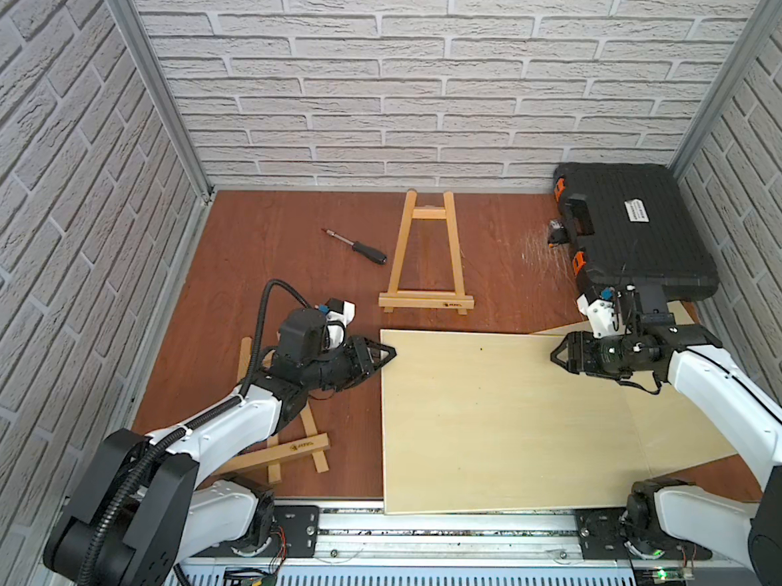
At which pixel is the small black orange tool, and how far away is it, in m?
(557, 235), 1.131 m
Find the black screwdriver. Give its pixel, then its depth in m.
(374, 255), 1.090 m
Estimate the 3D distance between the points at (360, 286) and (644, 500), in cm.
63.2
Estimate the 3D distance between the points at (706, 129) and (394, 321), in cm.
81.5
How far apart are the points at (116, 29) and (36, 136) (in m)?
0.317
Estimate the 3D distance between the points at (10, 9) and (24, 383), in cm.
51.8
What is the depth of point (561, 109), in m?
1.098
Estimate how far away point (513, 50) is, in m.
0.984
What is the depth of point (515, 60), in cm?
100.4
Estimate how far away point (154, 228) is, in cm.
104.9
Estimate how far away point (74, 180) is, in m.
0.785
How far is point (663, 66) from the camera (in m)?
1.015
